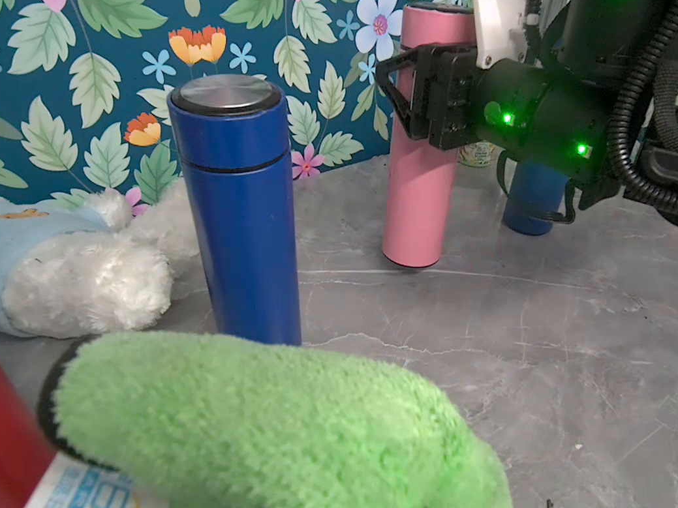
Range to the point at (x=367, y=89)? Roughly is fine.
26 inches
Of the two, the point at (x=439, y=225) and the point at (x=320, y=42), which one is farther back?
The point at (x=320, y=42)
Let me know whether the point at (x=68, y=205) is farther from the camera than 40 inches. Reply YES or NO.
NO
